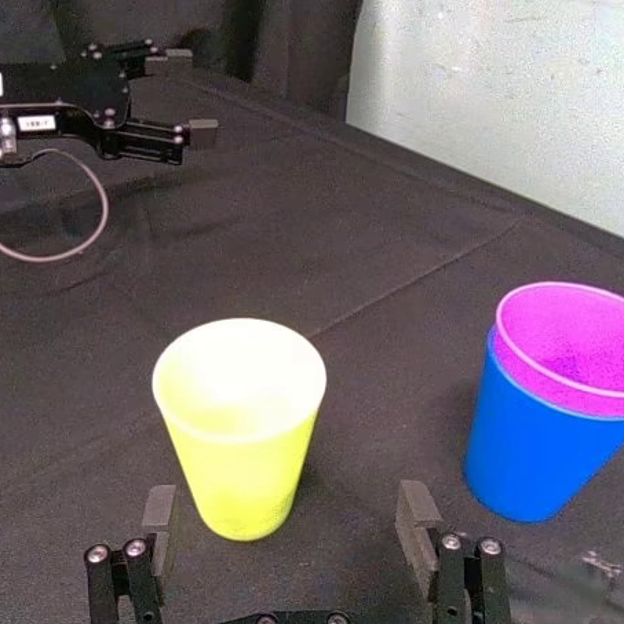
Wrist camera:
Q: width of the yellow-green cup at pixel (240, 382)? No need to be exact.
A: 0.06 meters
Q: How long is the yellow-green cup at pixel (240, 382), as best you can tell? No need to be exact.
A: 0.09 meters
